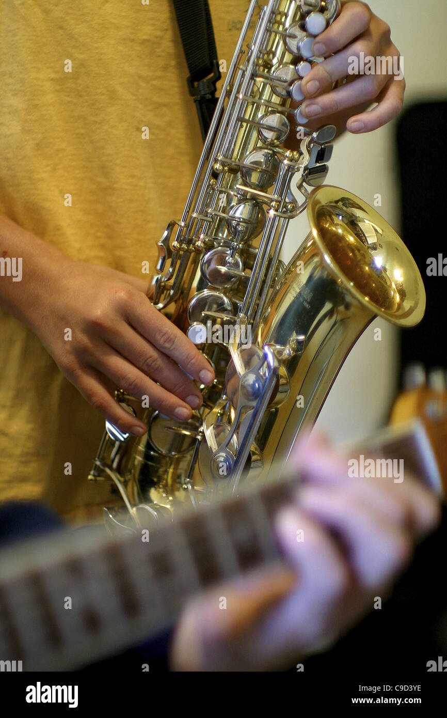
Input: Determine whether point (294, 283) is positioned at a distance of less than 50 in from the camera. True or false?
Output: true
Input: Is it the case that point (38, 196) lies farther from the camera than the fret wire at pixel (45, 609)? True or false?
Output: true
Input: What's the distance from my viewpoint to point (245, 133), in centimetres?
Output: 78.0 cm
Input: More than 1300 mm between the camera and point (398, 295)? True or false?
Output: false
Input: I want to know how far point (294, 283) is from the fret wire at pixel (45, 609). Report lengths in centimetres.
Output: 33.9 cm
